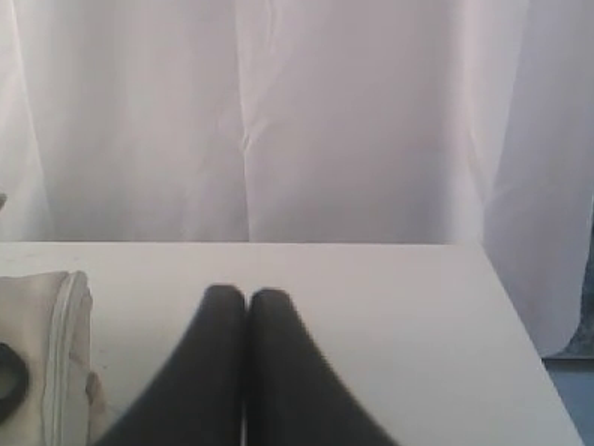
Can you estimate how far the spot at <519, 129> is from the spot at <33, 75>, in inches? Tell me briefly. Approximately 21.7 inches.
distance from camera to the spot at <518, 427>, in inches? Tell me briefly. 23.6 inches.
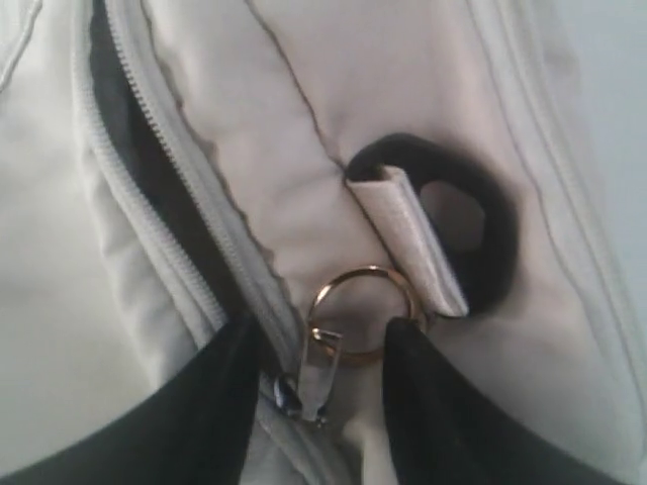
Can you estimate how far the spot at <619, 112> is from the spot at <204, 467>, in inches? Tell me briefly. Approximately 9.1 inches.
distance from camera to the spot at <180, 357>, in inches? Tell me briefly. 4.7 inches.
